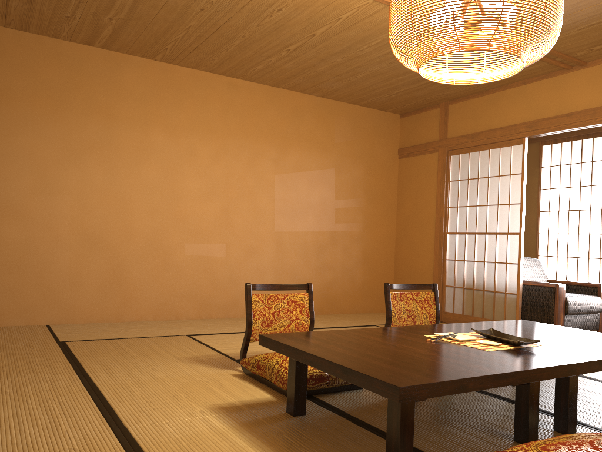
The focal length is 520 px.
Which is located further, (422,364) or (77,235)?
(77,235)

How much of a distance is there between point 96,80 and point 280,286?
111 inches

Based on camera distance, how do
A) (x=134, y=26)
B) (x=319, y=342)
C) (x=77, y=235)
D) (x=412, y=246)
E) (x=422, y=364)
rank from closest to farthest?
(x=422, y=364)
(x=319, y=342)
(x=134, y=26)
(x=77, y=235)
(x=412, y=246)

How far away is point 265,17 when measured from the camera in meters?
3.94

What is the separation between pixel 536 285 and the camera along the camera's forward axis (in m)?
5.27

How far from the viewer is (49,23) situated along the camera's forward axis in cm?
424

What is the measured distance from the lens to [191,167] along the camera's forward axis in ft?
17.1

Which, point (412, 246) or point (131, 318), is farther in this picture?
point (412, 246)

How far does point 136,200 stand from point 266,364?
8.79 ft

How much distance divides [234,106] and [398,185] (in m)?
2.35

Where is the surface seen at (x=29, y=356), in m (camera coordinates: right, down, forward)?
(-1.74, 0.77, 3.33)

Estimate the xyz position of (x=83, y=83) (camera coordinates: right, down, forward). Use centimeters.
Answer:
(-195, -137, 468)

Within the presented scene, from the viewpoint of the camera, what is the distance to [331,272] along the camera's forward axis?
6.09 metres

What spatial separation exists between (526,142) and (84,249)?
14.1ft

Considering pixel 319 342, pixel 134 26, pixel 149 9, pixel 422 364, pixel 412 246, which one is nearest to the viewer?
pixel 422 364

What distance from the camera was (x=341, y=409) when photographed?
254 centimetres

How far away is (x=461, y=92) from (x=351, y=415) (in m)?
4.19

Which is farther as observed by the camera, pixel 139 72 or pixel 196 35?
pixel 139 72

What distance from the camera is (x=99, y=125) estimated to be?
475cm

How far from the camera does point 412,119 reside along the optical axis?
253 inches

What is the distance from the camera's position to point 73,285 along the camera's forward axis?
183 inches

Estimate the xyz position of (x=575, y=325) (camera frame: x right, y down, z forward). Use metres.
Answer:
(2.75, 0.89, 5.22)

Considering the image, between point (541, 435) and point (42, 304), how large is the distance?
3989 mm
